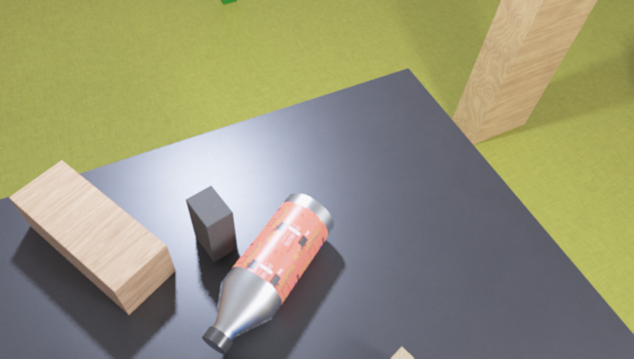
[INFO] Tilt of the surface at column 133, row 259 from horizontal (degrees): 0 degrees
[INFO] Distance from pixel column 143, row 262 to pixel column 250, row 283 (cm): 11.7 cm
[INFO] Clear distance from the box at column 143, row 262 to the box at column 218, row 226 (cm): 4.2 cm
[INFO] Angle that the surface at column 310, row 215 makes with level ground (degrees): 19 degrees
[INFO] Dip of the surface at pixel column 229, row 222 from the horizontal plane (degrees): 90 degrees
